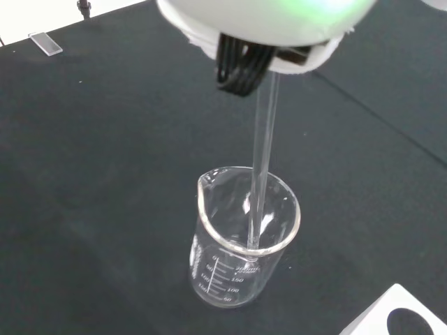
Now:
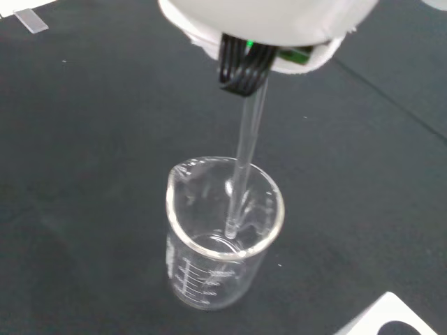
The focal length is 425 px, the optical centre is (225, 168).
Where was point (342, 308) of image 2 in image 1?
[348, 306]
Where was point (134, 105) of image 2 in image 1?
[148, 123]
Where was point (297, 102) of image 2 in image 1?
[297, 121]
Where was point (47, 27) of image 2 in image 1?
[62, 50]
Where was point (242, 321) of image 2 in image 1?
[259, 318]
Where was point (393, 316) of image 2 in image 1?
[399, 304]
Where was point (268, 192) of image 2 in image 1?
[285, 198]
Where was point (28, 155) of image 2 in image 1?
[52, 168]
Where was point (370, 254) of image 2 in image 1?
[370, 257]
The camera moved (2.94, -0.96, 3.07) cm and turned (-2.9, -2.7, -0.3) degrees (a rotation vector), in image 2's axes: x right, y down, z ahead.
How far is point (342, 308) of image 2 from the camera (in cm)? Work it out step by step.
Same point in image 1: (348, 306)
Lens distortion: small
Without the rotation = (348, 306) rotated by (2.9, 2.7, 0.3) degrees = (367, 285)
Disparity in x = 367 - 342 = 25 px
Pixels from centre = 367 - 225 = 142 px
Depth = (focal length × move right - pixels from centre × move ahead) / disparity = (425 × 2.94 - 142 × 3.07) / 25 = (1249.5 - 435.94) / 25 = 813.56 / 25 = 32.5 cm
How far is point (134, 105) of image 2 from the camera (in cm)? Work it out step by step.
Same point in image 1: (148, 123)
Lens distortion: small
Without the rotation = (148, 123) rotated by (2.9, 2.7, 0.3) degrees = (168, 101)
Disparity in x = 168 - 134 = 34 px
Pixels from centre = 168 - 225 = -57 px
Depth = (focal length × move right - pixels from centre × move ahead) / disparity = (425 × 2.94 - (-57) × 3.07) / 34 = (1249.5 - (-174.99)) / 34 = 1424.49 / 34 = 41.9 cm
